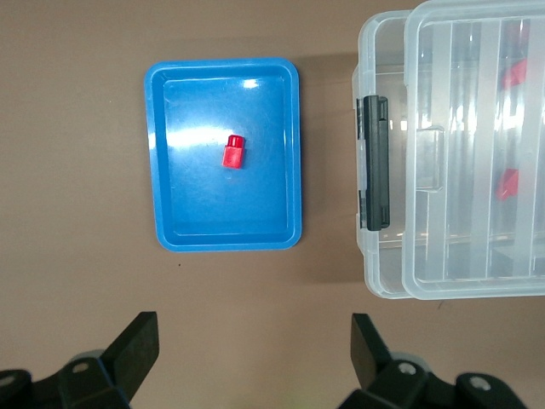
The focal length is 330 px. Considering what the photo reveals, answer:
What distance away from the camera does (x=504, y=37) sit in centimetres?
41.1

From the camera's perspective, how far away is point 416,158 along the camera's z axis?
0.43 m

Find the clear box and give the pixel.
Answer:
(380, 265)

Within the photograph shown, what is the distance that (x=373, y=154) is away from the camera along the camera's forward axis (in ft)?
1.40

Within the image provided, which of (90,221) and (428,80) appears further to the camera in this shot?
(90,221)

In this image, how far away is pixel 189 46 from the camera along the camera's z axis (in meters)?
0.57

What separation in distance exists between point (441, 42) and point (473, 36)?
41mm

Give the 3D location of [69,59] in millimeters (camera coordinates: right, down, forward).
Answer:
(-362, -262, 576)

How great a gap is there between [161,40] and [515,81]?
549mm

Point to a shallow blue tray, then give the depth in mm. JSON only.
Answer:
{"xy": [163, 153], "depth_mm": 594}

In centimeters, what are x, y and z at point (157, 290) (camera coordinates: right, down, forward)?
(-23.1, 16.0, 64.2)

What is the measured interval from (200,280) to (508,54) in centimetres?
59.9

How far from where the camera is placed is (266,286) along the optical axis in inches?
25.29

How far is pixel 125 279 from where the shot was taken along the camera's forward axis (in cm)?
63.8

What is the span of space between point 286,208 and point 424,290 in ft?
0.90

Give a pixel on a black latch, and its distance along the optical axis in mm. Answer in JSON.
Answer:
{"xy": [375, 162], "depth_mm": 427}

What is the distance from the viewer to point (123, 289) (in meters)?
0.64

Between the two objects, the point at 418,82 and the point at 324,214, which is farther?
the point at 324,214

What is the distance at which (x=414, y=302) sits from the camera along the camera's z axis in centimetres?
65.0

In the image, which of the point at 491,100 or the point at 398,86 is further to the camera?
the point at 398,86
